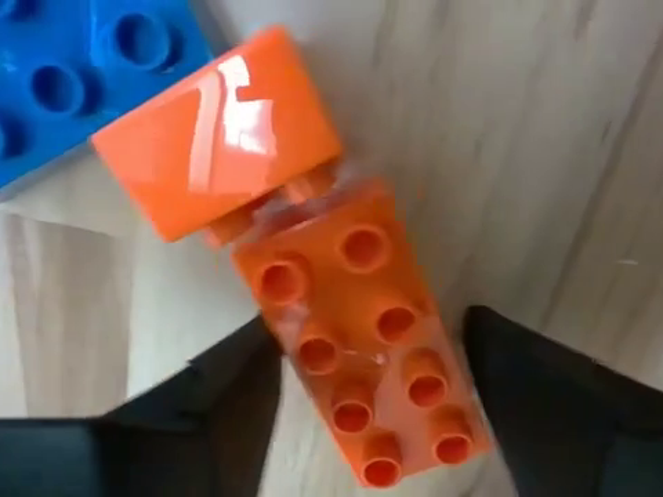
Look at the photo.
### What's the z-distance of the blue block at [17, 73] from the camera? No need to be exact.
7 centimetres from the camera.

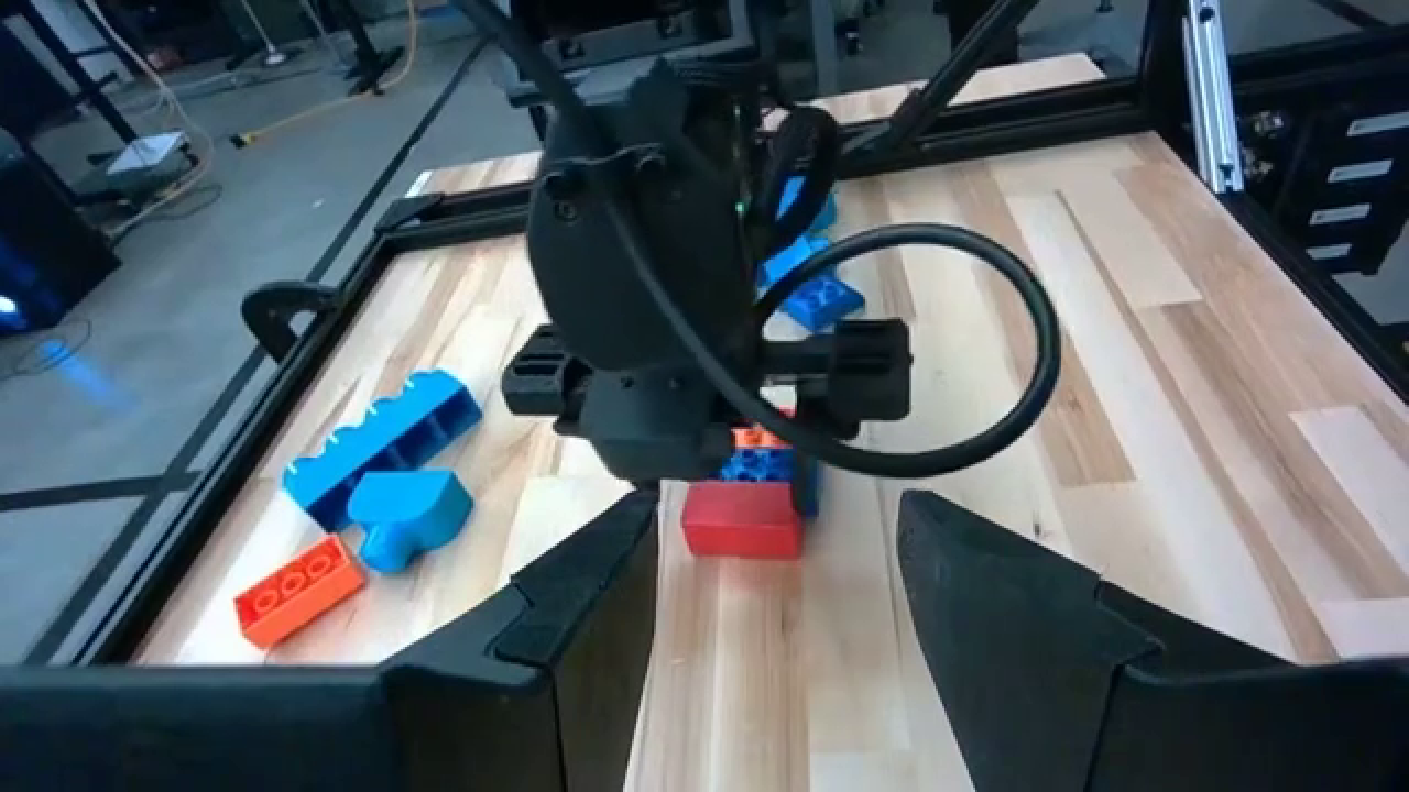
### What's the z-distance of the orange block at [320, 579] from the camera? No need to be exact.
41 centimetres from the camera.

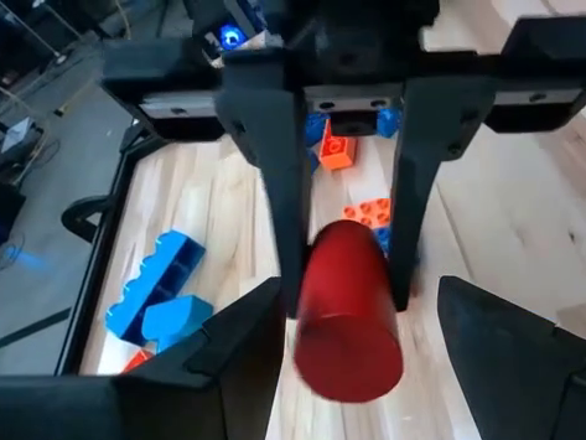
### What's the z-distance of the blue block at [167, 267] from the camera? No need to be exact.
44 centimetres from the camera.

